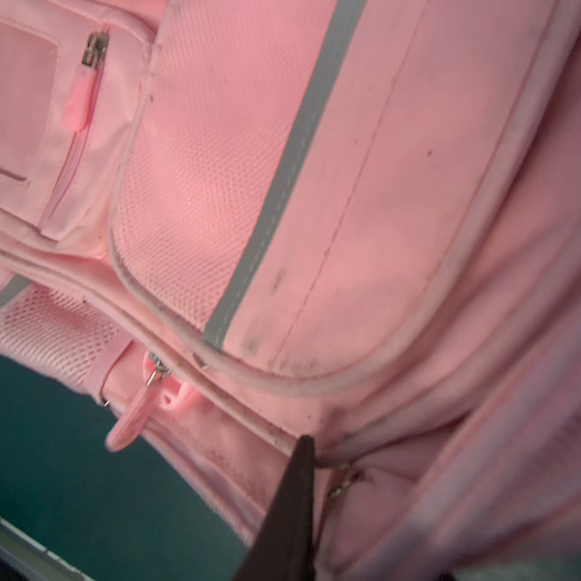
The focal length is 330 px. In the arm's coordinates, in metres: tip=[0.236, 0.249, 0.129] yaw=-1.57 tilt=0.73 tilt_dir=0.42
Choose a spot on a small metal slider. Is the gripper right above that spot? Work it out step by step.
Small metal slider: at (348, 479)
Spot straight below the gripper: (336, 459)
Gap right in the picture ≈ 0.006 m
Gap up in the picture ≈ -0.002 m
Picture right, in the arm's axes = (cos(yaw), sin(yaw)) = (cos(-1.57), sin(-1.57)) = (0.001, -1.000)
Picture up, in the arm's axes = (-sin(yaw), cos(yaw)) = (1.000, 0.001)
Move = gap right × picture right + gap up × picture up = 0.006 × (0.001, -1.000) + (-0.002) × (1.000, 0.001) = (-0.002, -0.006) m
Target = tip + move = (0.236, 0.249) + (-0.002, -0.006) = (0.234, 0.243) m
Distance to move = √((-0.002)² + (-0.006)²) = 0.006 m
Lined up (within 0.02 m)? 0.006 < 0.02, so yes
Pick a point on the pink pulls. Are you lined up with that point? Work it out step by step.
Pink pulls: at (134, 421)
Spot straight below the gripper: (336, 459)
Gap right in the picture ≈ -0.096 m
Gap up in the picture ≈ 0.001 m
Picture right, in the arm's axes = (cos(yaw), sin(yaw)) = (cos(-1.57), sin(-1.57)) = (0.001, -1.000)
Picture up, in the arm's axes = (-sin(yaw), cos(yaw)) = (1.000, 0.001)
Move = gap right × picture right + gap up × picture up = -0.096 × (0.001, -1.000) + 0.001 × (1.000, 0.001) = (0.001, 0.096) m
Target = tip + move = (0.236, 0.249) + (0.001, 0.096) = (0.237, 0.345) m
Distance to move = √(0.001² + 0.096²) = 0.096 m
Lined up (within 0.02 m)? 0.096 ≥ 0.02, so no
